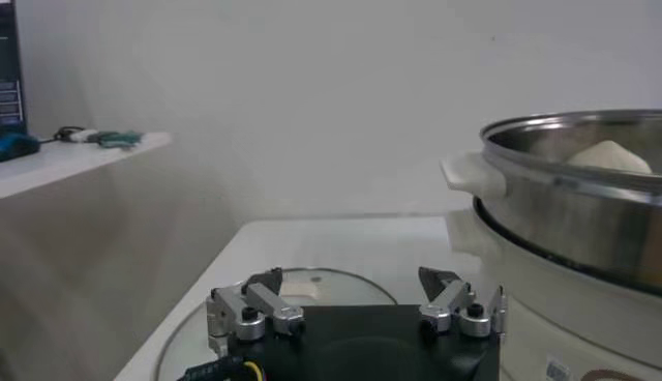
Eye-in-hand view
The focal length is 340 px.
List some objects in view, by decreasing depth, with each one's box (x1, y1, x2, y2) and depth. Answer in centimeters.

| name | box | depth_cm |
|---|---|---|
| white shelf | [0, 133, 172, 199] | 41.7 |
| white electric cooker | [446, 210, 662, 381] | 25.0 |
| metal steamer pot | [442, 110, 662, 296] | 20.9 |

